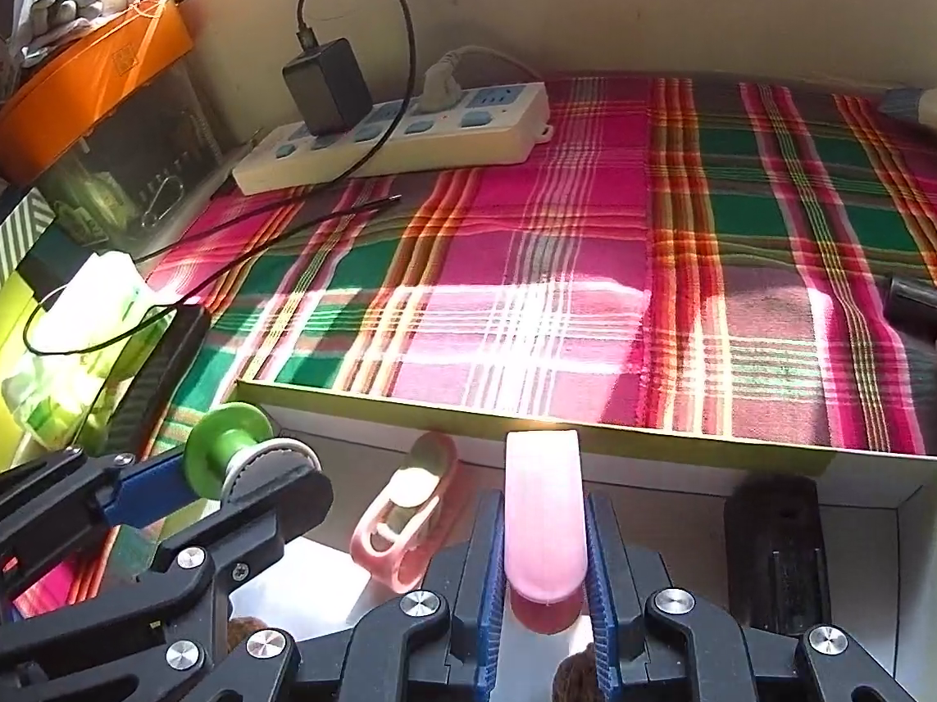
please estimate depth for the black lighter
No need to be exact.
0.11 meters

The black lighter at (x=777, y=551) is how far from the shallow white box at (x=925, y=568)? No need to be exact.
0.05 meters

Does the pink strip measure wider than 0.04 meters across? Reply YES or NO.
NO

